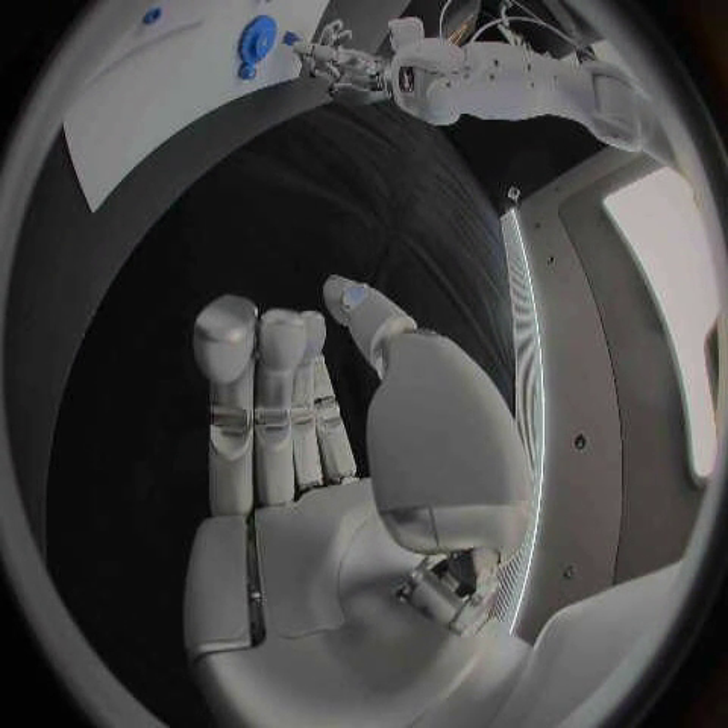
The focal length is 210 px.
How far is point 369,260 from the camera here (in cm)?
75.4

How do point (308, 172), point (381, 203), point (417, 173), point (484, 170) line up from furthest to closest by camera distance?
point (484, 170)
point (417, 173)
point (381, 203)
point (308, 172)

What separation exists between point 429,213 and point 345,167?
55.9cm

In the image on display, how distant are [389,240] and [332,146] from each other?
1.544 feet

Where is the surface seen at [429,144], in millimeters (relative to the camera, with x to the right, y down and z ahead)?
(628, -1542, 1327)

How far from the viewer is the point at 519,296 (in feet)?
4.674

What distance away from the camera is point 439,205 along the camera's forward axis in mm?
1123

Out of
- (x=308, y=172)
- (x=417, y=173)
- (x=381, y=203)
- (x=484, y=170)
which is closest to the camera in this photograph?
(x=308, y=172)

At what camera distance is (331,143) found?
2.442ft

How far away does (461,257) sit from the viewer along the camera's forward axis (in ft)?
3.698

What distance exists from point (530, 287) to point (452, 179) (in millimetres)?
1025

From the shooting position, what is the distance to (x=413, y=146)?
1.153 m

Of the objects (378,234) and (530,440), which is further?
(530,440)

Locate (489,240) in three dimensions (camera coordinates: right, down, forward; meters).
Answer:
(1.170, -0.887, 1.478)

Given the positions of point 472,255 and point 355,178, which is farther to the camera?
point 472,255

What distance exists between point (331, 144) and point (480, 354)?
1157 millimetres

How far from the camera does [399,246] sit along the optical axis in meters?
0.855

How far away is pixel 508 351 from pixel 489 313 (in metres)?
0.292

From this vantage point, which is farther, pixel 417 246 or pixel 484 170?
pixel 484 170

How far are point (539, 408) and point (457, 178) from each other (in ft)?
5.627

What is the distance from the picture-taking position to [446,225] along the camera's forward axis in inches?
43.88

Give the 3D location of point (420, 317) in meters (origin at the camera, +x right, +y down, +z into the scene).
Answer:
(0.267, -0.158, 0.840)

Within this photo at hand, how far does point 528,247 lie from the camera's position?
153.6cm
